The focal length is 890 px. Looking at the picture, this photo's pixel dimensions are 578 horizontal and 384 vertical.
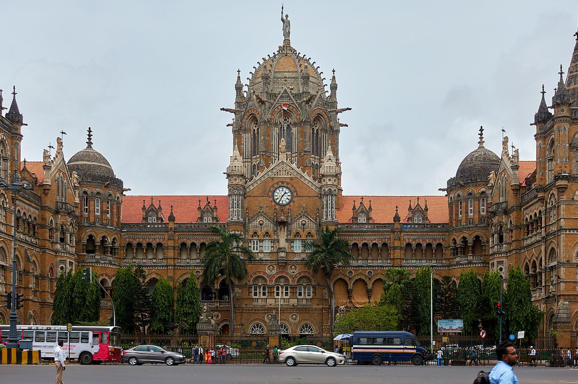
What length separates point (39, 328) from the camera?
65.2 metres

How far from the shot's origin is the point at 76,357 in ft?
210

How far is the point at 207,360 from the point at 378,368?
1693cm

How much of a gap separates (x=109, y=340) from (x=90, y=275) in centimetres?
1130

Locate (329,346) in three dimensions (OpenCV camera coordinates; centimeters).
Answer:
(363, 1392, 7962)

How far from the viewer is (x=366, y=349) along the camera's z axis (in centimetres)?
6719

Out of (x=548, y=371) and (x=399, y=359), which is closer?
(x=548, y=371)

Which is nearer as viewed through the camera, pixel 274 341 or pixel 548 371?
pixel 548 371

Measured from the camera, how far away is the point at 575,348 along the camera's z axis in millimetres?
72938

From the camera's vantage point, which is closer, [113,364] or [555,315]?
[113,364]

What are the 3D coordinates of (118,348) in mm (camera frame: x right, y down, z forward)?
(-12425, 11453, 64812)

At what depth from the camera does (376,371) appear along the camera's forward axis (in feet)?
175

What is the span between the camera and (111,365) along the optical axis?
200 feet

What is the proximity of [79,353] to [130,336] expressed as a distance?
36.1 ft

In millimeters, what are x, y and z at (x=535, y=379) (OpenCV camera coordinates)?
(12526, 9542, 45188)

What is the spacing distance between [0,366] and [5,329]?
15.7m

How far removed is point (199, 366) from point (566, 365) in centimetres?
2821

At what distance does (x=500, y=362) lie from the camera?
18938 millimetres

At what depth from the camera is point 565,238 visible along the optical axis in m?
77.2

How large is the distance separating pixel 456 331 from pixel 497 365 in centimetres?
5944

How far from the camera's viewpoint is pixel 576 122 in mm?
79688
